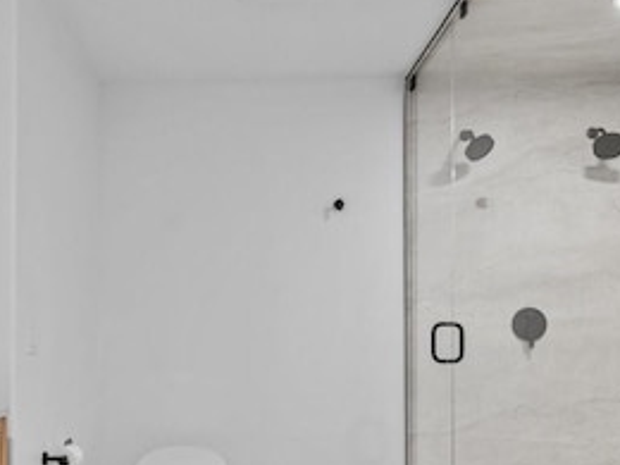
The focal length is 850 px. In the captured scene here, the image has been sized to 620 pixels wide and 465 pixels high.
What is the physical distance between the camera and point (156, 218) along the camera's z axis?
4280 mm

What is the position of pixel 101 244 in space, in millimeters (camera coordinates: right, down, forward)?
(-1059, 61, 4234)

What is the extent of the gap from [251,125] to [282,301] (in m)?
0.90

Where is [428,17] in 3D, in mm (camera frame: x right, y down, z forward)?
(456, -851, 3666)

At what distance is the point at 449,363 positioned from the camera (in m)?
3.43

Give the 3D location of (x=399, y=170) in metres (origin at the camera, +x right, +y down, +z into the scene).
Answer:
(0.43, -0.30, 4.43)

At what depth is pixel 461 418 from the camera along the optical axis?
3.25m

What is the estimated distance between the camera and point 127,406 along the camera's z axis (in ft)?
13.7

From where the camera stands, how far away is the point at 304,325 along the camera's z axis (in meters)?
4.30

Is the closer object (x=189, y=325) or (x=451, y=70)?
(x=451, y=70)

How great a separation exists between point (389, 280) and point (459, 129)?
46.3 inches

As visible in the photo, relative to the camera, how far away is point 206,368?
4.23 m

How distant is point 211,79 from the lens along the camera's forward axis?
4.36 metres

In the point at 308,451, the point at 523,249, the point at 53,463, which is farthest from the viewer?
the point at 308,451

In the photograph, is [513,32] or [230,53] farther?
[230,53]

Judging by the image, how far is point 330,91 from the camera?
4.43 meters

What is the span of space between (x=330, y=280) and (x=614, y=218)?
2415 millimetres

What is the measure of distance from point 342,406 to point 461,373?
3.72 ft

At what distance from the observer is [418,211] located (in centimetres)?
414

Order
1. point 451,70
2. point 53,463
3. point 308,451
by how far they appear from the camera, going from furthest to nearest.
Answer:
point 308,451 > point 451,70 > point 53,463

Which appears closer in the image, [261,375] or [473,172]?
[473,172]

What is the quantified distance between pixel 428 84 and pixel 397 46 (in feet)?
0.72

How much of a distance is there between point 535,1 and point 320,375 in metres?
2.20
